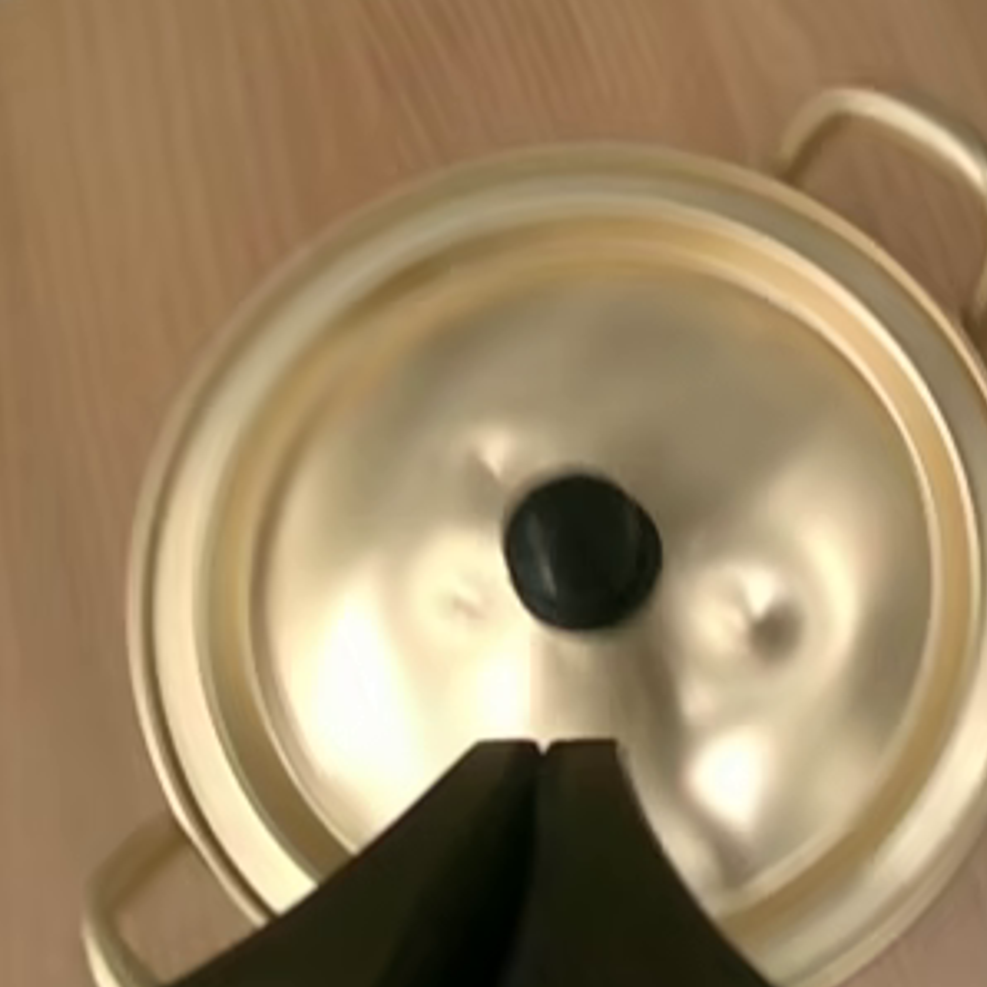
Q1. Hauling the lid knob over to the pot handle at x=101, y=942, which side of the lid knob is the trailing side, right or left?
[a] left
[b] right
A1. b

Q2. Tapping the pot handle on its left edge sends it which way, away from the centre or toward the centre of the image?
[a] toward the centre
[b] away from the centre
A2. a

